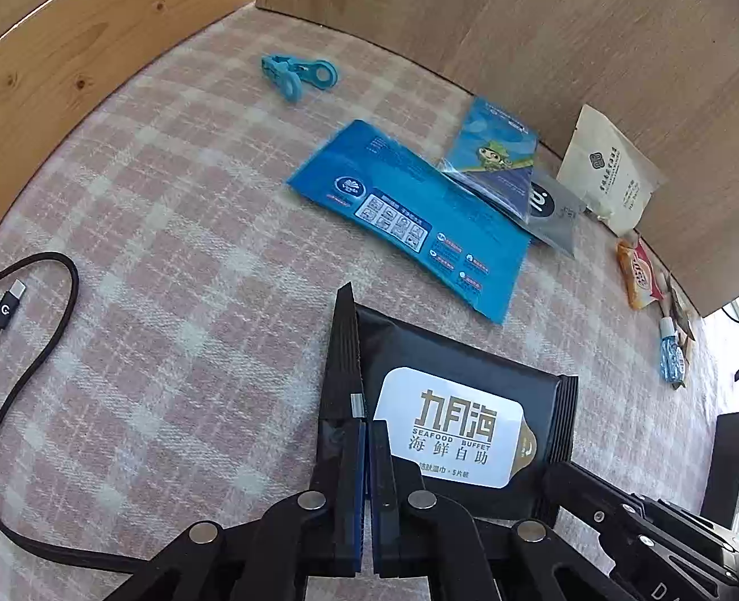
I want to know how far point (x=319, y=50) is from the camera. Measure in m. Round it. approximately 0.21 meters
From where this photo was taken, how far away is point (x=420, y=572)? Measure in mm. approximately 58 millimeters
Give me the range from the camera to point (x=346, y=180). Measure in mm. approximately 171 millimeters
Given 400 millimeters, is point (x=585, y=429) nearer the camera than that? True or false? true
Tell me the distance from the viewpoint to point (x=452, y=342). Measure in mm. approximately 145 millimeters
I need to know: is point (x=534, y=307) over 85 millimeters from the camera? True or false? true
